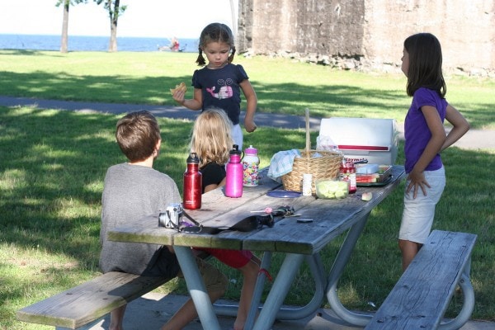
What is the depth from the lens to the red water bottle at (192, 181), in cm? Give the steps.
Opposite edges: (192, 152), (192, 209)
Actual size across the view ≈ 25.1 cm
Apparent size = 209 - 152 = 57 px
Focal length ≈ 860 px
Depth = focal length * actual size / apparent size = 860 * 25.1 / 57 = 378.7 cm
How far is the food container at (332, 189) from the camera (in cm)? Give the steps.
Opposite edges: (315, 189), (348, 189)
Actual size across the view ≈ 15.8 cm
Apparent size = 348 - 315 = 33 px
Depth = focal length * actual size / apparent size = 860 * 15.8 / 33 = 411.8 cm
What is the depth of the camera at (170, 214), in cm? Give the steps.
Opposite edges: (173, 203), (173, 228)
Actual size across the view ≈ 9.9 cm
Apparent size = 228 - 203 = 25 px
Depth = focal length * actual size / apparent size = 860 * 9.9 / 25 = 340.6 cm
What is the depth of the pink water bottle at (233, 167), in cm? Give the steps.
Opposite edges: (236, 144), (233, 197)
Actual size across the view ≈ 25.4 cm
Apparent size = sqrt((236 - 233)^2 + (197 - 144)^2) = 53 px
Depth = focal length * actual size / apparent size = 860 * 25.4 / 53 = 412.2 cm
